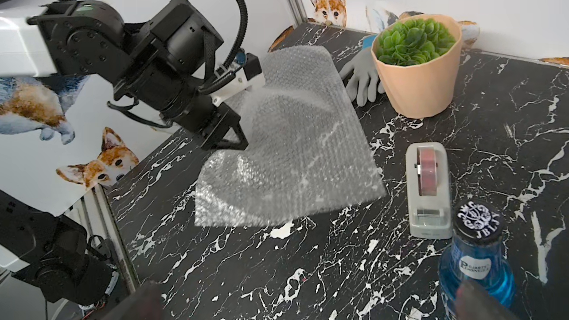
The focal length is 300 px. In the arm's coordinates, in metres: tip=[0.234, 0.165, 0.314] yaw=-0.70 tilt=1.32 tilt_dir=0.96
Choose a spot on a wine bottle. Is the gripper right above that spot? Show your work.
Wine bottle: at (473, 263)
Spot straight below the gripper: below the image
Gap right in the image ≈ 0.071 m
Gap up in the image ≈ 0.055 m
Image right, in the arm's axes = (cos(yaw), sin(yaw)) = (cos(-0.70), sin(-0.70)) = (0.765, -0.644)
Image up, in the arm's axes = (-sin(yaw), cos(yaw)) = (0.644, 0.765)
Move = gap right * image right + gap up * image up = 0.071 * (0.765, -0.644) + 0.055 * (0.644, 0.765) = (0.090, -0.004) m
Target = tip + move = (0.234, 0.165) + (0.090, -0.004) = (0.324, 0.161) m
Distance to move = sqrt(0.090^2 + (-0.004)^2) = 0.090 m
Lined up (within 0.02 m)? 0.090 >= 0.02, so no
